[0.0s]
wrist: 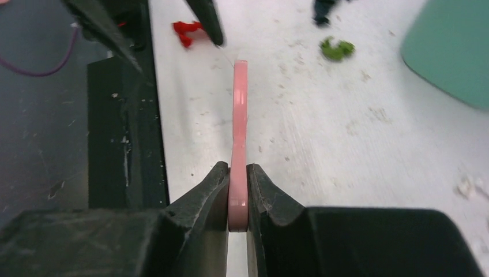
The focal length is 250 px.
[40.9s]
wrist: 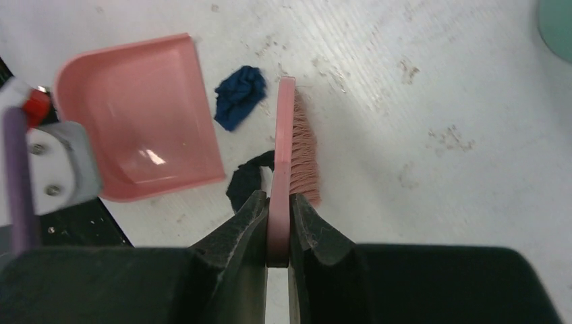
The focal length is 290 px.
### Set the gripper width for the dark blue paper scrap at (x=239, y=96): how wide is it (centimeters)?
3.8 cm

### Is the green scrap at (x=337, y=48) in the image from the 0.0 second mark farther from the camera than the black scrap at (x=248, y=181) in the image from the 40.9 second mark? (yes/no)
Yes

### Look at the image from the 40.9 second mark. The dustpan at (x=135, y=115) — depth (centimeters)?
30.6 cm

